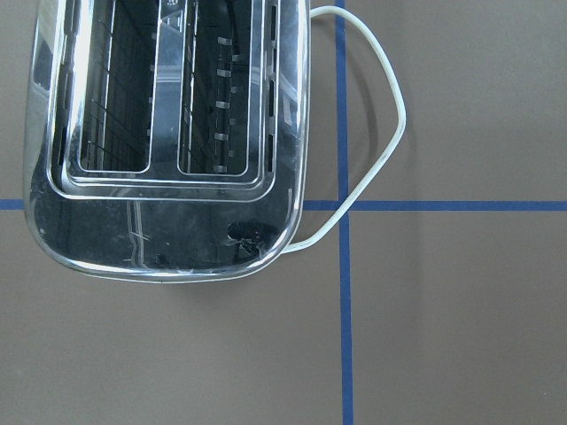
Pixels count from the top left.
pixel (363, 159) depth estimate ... 41.1 centimeters
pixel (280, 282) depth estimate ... 39.6 centimeters
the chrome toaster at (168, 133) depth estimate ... 22.1 centimeters
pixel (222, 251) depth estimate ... 21.6 centimeters
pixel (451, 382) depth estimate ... 38.9 centimeters
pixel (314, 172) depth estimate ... 40.9 centimeters
